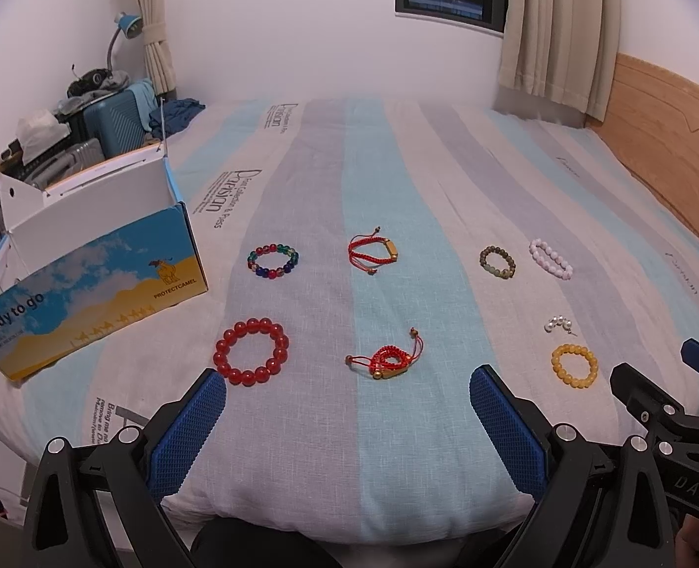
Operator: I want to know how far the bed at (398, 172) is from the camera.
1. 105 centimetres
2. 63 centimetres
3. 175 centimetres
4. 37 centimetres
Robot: 2.
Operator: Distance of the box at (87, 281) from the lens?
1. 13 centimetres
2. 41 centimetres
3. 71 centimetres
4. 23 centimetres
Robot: 4.
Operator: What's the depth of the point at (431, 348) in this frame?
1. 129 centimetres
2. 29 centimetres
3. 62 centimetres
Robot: 2.
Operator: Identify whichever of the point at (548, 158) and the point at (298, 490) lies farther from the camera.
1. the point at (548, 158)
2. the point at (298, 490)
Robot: 1.
